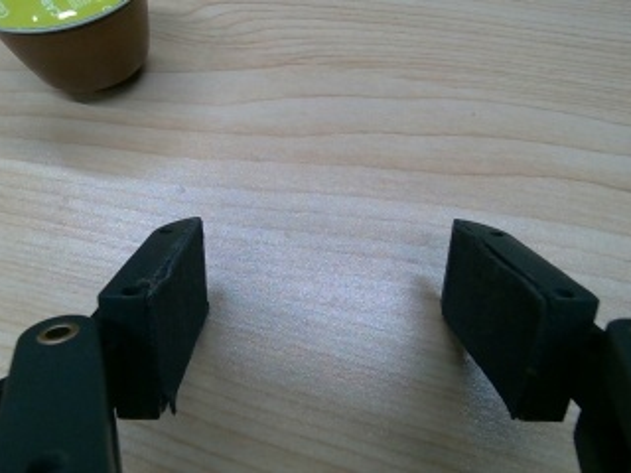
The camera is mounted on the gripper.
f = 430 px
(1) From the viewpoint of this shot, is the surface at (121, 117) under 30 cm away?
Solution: Yep.
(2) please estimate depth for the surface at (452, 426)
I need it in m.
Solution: 0.096 m.
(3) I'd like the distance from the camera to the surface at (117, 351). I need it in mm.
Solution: 60 mm.
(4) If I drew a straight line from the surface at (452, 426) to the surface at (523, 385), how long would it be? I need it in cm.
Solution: 3.0 cm.
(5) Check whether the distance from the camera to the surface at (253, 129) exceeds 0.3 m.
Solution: Nope.
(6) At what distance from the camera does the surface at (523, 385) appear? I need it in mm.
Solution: 72 mm.
